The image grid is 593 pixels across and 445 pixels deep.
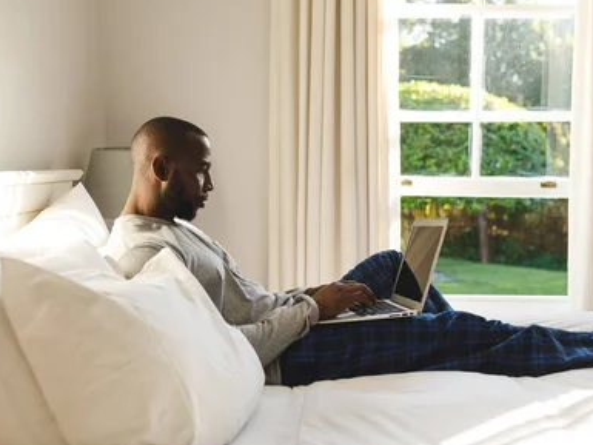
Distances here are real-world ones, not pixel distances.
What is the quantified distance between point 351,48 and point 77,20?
43.9 inches

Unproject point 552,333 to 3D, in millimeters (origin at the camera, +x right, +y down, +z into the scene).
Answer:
(597, 259, 2170)

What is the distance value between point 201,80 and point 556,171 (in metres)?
1.61

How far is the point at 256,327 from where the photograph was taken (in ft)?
6.61

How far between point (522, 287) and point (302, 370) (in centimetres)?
235

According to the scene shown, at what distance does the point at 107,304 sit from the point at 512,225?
306 cm

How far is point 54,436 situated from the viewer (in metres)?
1.34

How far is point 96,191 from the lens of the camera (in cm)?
350

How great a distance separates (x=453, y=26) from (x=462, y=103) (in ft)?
1.12

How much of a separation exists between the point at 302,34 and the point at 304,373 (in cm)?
208

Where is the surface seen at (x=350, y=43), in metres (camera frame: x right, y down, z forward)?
(0.22, -0.74, 3.83)

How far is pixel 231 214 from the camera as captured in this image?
398 cm

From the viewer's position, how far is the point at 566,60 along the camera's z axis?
13.3 ft

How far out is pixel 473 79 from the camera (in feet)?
13.3

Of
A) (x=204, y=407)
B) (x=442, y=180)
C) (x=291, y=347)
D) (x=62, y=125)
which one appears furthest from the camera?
(x=442, y=180)

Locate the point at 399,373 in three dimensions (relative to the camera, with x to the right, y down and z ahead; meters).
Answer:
(0.23, 0.33, 2.05)

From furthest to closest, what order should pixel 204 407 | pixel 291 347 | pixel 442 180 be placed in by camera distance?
pixel 442 180, pixel 291 347, pixel 204 407

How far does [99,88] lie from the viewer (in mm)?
3931

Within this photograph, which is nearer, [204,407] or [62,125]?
[204,407]

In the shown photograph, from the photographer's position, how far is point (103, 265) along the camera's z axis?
73.5 inches

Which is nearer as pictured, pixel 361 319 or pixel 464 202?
pixel 361 319

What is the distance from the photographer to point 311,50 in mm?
3835

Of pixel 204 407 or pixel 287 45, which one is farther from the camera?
pixel 287 45
